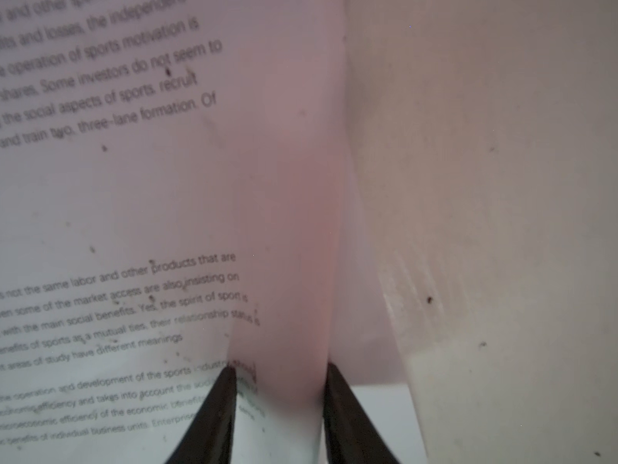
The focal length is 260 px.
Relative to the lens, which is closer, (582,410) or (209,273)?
(209,273)

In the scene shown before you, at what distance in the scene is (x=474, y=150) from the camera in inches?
3.17

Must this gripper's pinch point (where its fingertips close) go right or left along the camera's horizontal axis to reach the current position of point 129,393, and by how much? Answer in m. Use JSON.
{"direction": "left", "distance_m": 0.054}

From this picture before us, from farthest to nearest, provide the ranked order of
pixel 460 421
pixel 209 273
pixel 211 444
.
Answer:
pixel 460 421, pixel 209 273, pixel 211 444

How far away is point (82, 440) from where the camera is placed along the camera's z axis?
92 mm

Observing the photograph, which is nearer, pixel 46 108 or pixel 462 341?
pixel 46 108

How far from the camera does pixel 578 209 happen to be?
3.48 inches

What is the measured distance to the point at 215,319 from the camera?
0.087m

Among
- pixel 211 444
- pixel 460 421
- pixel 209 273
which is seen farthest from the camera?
pixel 460 421

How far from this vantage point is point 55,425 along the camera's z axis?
0.089m

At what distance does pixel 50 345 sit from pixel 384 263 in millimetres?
118

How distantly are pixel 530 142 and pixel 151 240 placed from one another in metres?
0.114

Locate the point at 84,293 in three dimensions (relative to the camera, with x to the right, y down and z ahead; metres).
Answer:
(-0.074, 0.019, 0.077)

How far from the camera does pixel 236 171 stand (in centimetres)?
7.6

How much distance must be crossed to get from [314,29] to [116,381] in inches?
4.91

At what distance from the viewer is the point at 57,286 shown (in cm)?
7.5

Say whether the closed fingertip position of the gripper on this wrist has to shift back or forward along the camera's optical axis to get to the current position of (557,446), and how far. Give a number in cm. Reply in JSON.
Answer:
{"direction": "forward", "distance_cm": 2.1}

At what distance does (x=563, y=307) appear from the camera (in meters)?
0.097

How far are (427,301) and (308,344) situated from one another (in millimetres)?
42

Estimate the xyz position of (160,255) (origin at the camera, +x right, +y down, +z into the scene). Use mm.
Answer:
(-48, 7, 78)

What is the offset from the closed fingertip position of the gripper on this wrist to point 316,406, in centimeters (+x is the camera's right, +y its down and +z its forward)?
(1.6, 1.2, 0.7)

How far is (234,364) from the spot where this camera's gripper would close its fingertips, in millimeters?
15

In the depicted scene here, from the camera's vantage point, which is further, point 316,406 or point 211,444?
point 316,406

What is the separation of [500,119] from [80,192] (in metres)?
0.122

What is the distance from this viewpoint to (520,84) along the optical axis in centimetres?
7.7

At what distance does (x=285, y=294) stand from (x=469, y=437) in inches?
3.59

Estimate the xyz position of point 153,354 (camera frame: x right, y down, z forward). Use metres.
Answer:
(-0.056, 0.041, 0.087)
